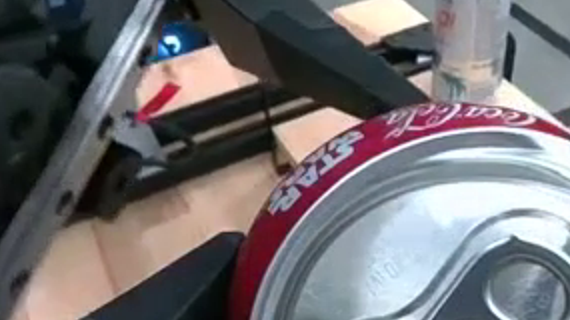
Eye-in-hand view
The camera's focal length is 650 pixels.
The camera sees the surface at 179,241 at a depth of 0.512m.
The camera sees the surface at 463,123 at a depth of 0.077m.
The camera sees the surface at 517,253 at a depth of 0.072m.
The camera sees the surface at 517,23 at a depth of 2.234m.
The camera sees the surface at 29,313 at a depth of 0.480m.
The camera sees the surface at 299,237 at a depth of 0.078m.
